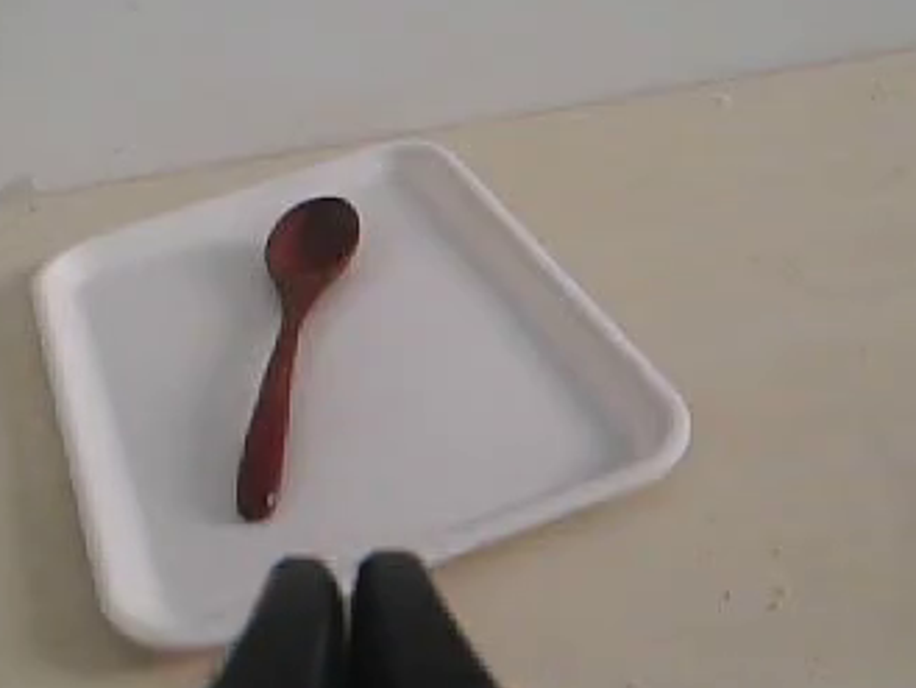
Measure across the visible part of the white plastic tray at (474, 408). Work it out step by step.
Physical span ~ 19.7 cm
Edges: (74, 472), (575, 286)
Span in the image = sqrt((575 - 74)**2 + (472 - 286)**2) = 534 px
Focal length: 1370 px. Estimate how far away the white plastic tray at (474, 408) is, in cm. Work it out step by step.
Depth = focal length * physical span / span in the image = 1370 * 19.7 / 534 = 50.5 cm
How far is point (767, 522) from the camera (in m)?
0.413
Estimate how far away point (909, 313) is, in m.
0.485
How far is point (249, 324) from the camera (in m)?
0.555
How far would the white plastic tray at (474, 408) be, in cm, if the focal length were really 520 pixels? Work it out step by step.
Depth = focal length * physical span / span in the image = 520 * 19.7 / 534 = 19.2 cm
